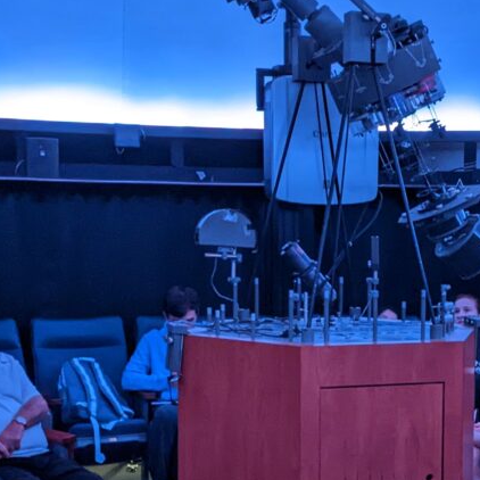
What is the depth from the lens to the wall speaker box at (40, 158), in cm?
608.2
